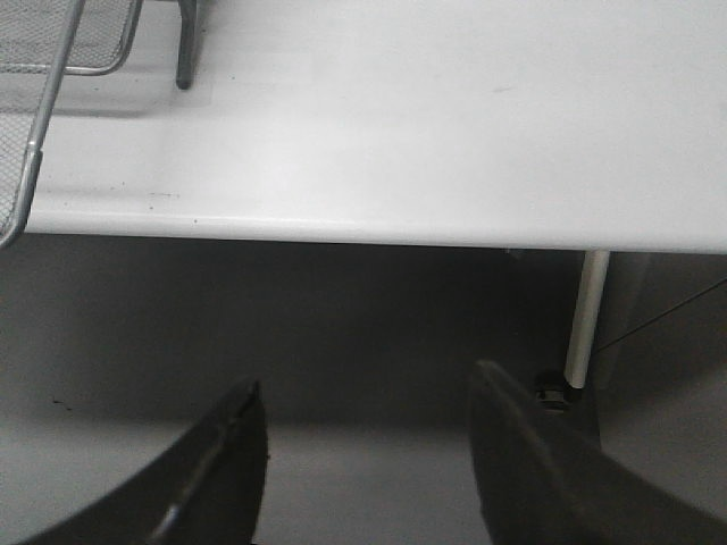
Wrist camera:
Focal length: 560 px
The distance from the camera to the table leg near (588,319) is 95.8 centimetres.
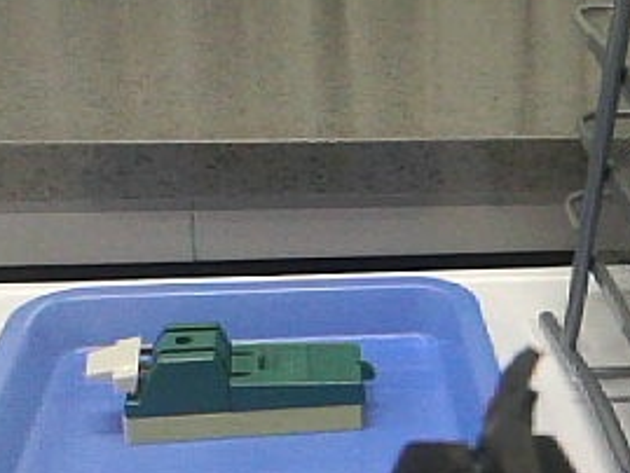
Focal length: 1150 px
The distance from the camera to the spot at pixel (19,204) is 75.4 centimetres.
